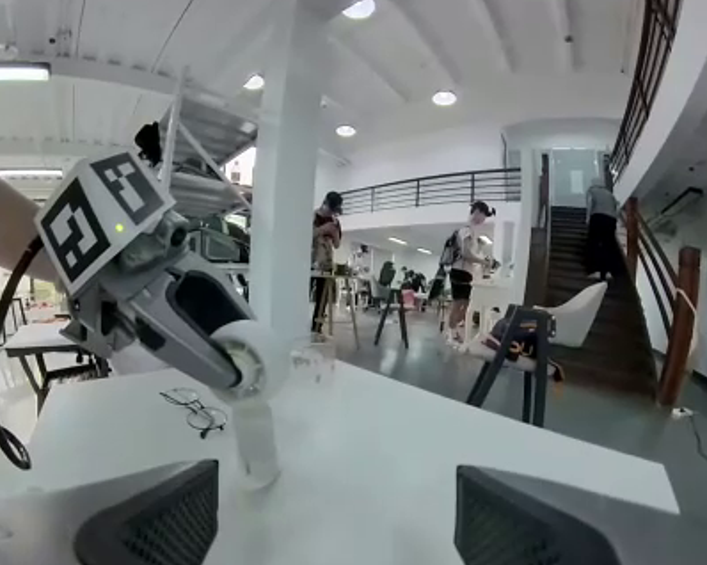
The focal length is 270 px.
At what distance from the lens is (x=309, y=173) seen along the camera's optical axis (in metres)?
1.365

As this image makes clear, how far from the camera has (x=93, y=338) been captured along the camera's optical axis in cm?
16.5

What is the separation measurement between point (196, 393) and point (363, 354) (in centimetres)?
217.3

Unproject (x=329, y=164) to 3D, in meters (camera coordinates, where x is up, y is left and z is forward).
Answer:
(3.405, 0.648, 7.558)

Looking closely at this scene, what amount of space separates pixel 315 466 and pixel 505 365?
87.4 cm

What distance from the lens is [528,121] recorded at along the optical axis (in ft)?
18.060

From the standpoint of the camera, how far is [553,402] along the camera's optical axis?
1.508 metres

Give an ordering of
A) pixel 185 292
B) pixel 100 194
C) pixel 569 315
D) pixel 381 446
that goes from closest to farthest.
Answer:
pixel 100 194
pixel 185 292
pixel 381 446
pixel 569 315

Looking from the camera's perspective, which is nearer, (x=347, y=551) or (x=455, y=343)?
(x=347, y=551)

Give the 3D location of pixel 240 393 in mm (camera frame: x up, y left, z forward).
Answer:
(-86, 90, 188)

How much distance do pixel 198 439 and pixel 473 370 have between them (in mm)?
2359

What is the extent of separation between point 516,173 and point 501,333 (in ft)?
20.460

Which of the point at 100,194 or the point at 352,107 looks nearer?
the point at 100,194

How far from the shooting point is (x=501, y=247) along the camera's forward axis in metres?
5.535

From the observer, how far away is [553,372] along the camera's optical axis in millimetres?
873

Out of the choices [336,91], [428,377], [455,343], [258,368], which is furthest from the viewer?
[336,91]

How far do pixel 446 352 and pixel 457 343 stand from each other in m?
0.257

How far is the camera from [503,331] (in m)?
1.010

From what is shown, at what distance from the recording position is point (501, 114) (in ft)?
18.678

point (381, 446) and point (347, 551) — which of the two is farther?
point (381, 446)

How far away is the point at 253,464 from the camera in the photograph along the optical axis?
0.657ft

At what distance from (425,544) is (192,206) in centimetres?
203.0

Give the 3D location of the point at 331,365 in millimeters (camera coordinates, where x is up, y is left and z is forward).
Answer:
(-152, 40, 474)
